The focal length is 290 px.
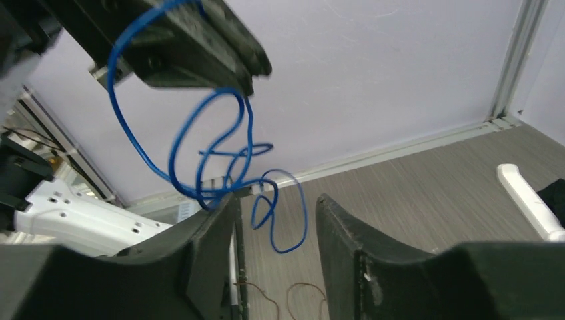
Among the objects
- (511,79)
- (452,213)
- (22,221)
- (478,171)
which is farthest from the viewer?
(511,79)

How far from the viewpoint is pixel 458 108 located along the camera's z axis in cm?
73.9

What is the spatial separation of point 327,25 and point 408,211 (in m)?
0.397

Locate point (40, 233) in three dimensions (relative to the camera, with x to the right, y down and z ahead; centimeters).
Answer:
(-29.5, 8.7, 35.3)

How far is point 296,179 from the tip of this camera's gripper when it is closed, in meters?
0.556

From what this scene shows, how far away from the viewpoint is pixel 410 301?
5.0cm

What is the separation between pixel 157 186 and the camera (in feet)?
2.411

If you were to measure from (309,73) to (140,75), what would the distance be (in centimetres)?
51.4

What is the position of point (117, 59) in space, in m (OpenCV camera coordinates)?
(-0.077, -0.050, 0.136)

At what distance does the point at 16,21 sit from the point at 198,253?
0.723ft

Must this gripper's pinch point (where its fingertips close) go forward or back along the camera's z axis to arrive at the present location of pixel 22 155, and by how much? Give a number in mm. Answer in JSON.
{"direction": "forward", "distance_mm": 209}

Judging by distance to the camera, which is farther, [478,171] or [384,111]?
[384,111]

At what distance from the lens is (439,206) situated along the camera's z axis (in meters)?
0.554

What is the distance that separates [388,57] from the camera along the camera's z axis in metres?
0.621

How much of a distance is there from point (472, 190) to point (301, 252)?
1.182 feet

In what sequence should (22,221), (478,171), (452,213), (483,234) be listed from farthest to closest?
(478,171)
(452,213)
(483,234)
(22,221)

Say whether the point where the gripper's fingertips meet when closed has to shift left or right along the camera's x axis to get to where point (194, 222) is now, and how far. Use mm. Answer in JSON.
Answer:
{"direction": "left", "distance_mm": 26}

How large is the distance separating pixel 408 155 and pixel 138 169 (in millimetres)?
643

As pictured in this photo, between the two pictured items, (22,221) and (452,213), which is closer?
(22,221)

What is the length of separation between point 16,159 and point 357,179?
23.12 inches

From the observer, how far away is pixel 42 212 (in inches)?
13.44

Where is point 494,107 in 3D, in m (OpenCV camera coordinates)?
(0.561, -0.147, 0.741)

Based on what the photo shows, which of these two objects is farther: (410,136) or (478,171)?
(410,136)

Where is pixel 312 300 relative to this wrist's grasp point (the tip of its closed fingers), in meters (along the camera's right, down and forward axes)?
(0.058, 0.205, 0.320)

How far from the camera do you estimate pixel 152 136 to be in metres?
0.649

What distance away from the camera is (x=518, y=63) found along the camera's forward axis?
2.157 feet

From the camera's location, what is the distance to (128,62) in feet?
0.453
